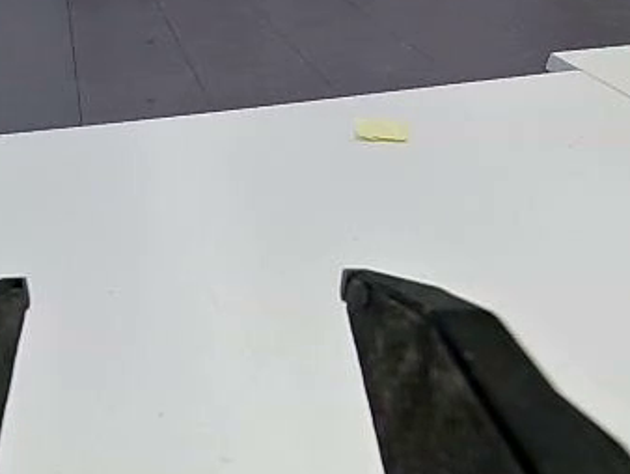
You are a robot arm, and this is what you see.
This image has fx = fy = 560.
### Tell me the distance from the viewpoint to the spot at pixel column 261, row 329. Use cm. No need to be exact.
27 centimeters

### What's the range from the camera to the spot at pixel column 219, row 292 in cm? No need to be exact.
29 centimeters

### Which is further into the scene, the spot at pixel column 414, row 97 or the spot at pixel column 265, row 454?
The spot at pixel column 414, row 97

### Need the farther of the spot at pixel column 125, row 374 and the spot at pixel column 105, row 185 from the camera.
The spot at pixel column 105, row 185

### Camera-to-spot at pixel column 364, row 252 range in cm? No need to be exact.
32 centimeters

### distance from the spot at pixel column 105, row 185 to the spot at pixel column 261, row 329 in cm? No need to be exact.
15 centimeters

